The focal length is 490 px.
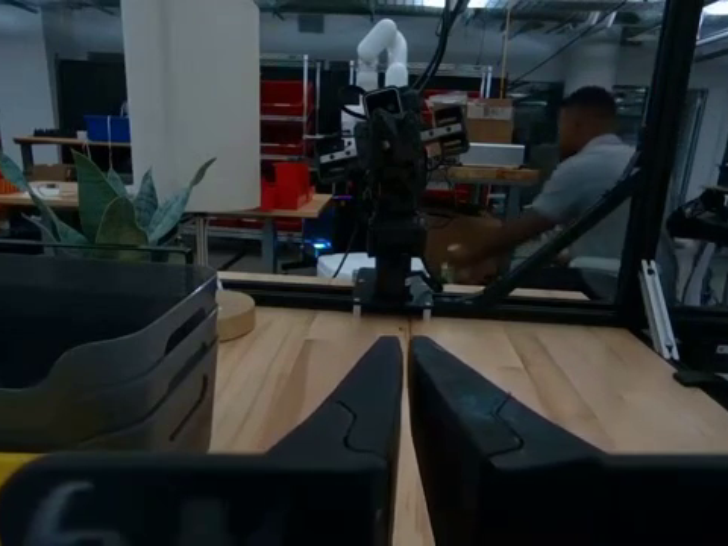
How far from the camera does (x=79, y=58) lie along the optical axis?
4177mm

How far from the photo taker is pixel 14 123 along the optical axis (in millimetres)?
4238

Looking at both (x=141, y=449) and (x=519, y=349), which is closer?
(x=141, y=449)

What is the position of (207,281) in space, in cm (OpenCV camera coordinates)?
(-10.4, 0.5, 32.4)

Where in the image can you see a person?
[589,158]

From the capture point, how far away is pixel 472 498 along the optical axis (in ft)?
0.215

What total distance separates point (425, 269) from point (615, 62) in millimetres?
4255

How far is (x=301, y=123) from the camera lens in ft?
11.889

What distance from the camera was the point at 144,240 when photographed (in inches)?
17.00

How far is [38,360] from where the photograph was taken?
1.256 feet

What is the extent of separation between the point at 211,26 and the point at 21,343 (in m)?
0.390

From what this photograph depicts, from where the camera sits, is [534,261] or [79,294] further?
[534,261]

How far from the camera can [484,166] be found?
2254 mm

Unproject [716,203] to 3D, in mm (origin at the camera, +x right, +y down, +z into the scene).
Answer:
(639, -125, 879)

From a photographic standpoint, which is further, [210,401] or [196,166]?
[196,166]

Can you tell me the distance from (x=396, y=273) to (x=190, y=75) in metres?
0.396

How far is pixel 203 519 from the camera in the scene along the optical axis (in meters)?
0.035

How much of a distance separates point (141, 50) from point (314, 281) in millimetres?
473
